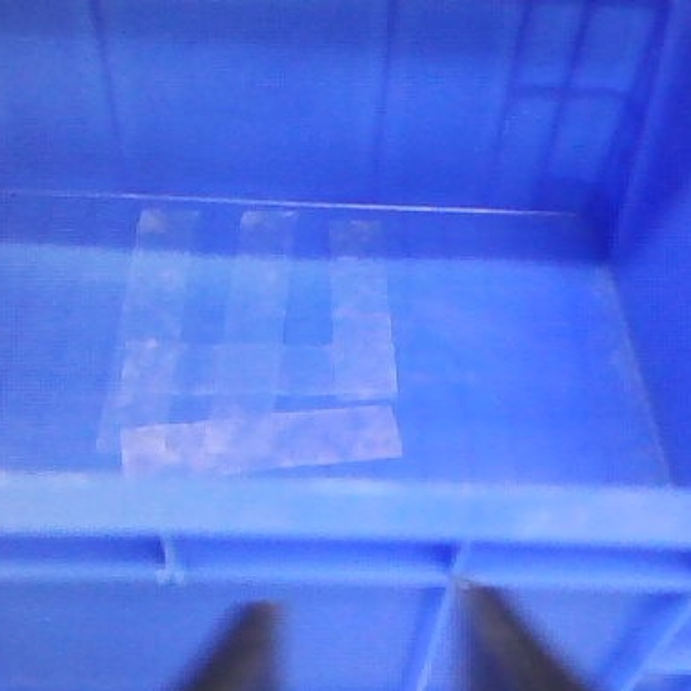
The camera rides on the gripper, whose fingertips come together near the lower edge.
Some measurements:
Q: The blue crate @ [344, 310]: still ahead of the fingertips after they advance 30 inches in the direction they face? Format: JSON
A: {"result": false}
